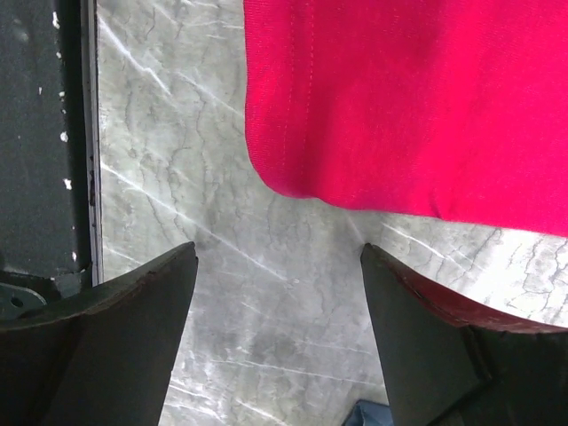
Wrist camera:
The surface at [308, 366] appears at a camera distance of 7 inches.
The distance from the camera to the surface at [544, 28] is 4 inches.
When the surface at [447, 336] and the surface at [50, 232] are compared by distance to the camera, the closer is the surface at [447, 336].
